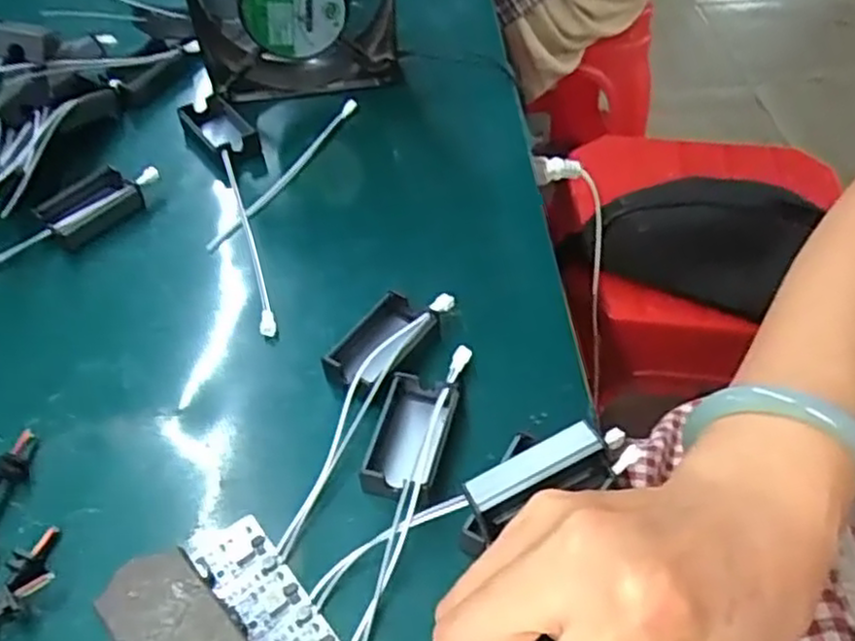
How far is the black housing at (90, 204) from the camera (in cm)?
40.4
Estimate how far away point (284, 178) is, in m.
0.422
